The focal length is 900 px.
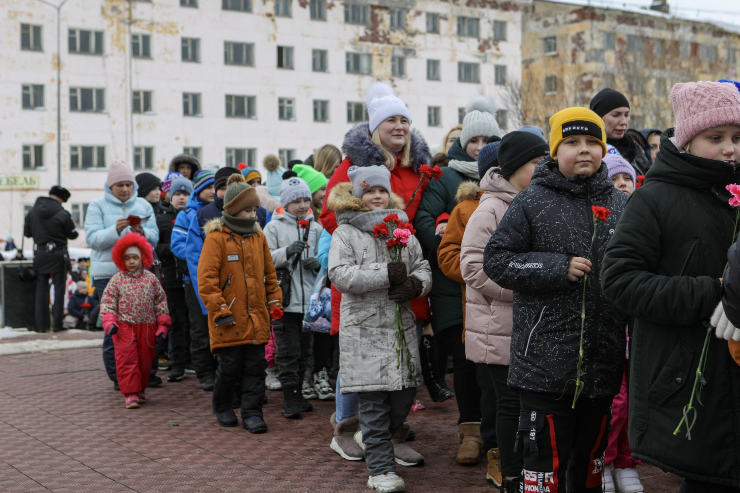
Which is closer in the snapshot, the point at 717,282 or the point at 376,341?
the point at 717,282

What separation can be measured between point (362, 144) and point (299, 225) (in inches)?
82.0

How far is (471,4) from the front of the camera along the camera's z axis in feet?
180

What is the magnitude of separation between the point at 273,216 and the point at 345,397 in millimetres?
2651

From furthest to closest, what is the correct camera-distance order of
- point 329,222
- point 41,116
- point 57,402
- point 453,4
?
1. point 453,4
2. point 41,116
3. point 57,402
4. point 329,222

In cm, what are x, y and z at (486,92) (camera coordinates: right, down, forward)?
(725, -959, 5579)

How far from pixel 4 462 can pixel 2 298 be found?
9.15 metres

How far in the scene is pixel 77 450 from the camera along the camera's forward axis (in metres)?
6.51

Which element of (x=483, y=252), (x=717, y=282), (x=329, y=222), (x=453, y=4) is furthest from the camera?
(x=453, y=4)

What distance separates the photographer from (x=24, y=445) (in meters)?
6.70

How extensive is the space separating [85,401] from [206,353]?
1211 millimetres

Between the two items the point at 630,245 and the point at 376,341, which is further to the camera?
the point at 376,341

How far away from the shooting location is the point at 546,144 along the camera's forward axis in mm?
5040

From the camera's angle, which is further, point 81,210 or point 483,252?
point 81,210

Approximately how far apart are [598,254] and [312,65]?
4690 cm

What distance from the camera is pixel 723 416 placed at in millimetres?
3200

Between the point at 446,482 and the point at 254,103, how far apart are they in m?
44.3

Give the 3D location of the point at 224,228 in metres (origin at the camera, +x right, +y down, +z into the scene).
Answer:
(-1.19, -0.15, 7.30)

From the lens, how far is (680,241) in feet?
11.2

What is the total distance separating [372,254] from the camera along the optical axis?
18.6 ft

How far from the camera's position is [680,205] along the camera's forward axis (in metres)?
3.43

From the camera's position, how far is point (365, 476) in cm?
564

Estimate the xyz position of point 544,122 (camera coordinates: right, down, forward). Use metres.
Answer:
(9.18, -6.55, 47.25)
